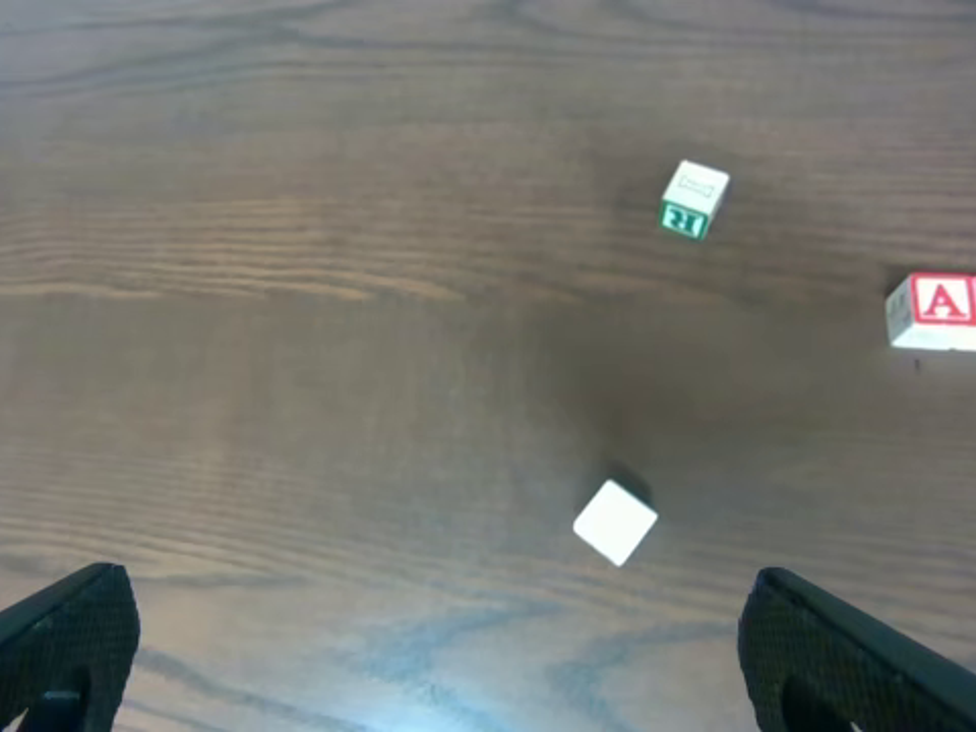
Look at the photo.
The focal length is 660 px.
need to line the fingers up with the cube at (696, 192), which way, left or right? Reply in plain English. In the photo, the cube at (696, 192) is found to the right of the gripper.
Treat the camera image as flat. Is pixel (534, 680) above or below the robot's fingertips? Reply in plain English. In the camera image, pixel (534, 680) is below the robot's fingertips.
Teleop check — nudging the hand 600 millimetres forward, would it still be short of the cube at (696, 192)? No.
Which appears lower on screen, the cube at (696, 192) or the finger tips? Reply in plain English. In the 2D image, the finger tips appear lower than the cube at (696, 192).
